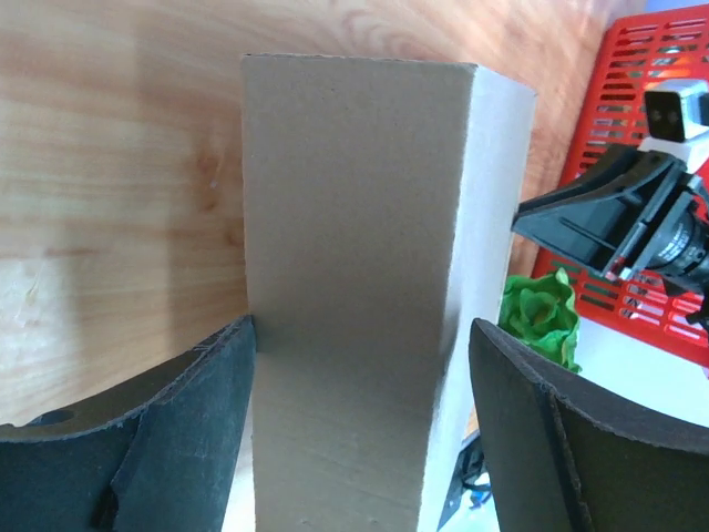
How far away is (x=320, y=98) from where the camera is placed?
4.68 inches

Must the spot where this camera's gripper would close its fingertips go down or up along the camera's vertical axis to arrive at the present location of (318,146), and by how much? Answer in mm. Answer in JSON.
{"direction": "up", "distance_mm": 49}

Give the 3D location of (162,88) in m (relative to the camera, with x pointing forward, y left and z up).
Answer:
(0.182, 0.073, 0.067)

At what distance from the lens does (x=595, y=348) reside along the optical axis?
2.900 feet

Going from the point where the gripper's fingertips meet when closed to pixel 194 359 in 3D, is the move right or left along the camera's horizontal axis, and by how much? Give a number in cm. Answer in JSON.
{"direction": "left", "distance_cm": 3.8}

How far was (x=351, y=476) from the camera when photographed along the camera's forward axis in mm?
155

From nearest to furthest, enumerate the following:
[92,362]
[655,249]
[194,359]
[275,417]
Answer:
[194,359] → [275,417] → [92,362] → [655,249]

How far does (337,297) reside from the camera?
135 millimetres

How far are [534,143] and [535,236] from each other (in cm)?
20.7

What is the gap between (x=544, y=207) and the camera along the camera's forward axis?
35.1 cm

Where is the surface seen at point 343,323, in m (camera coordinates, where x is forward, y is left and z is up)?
(0.137, 0.003, -0.016)

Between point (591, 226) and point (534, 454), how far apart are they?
0.30 metres

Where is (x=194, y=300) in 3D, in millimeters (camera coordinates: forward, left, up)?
(220, 73, -16)

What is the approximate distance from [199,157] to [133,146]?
0.03 m

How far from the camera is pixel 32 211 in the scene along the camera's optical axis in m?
0.16

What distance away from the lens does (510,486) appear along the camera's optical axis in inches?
4.22

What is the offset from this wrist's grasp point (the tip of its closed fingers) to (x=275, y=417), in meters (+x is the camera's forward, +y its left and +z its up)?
(0.010, 0.029, -0.031)

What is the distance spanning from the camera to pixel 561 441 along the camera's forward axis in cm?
8.0

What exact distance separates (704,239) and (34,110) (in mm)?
432

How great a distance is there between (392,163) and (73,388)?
154mm

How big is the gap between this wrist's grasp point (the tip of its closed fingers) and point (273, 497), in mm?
75

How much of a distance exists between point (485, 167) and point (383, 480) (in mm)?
102

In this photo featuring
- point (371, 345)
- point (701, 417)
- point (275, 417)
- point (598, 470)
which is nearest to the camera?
point (598, 470)

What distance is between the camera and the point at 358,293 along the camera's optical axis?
132mm

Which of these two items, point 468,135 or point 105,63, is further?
point 105,63

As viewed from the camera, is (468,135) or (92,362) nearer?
(468,135)

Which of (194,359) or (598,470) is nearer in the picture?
(598,470)
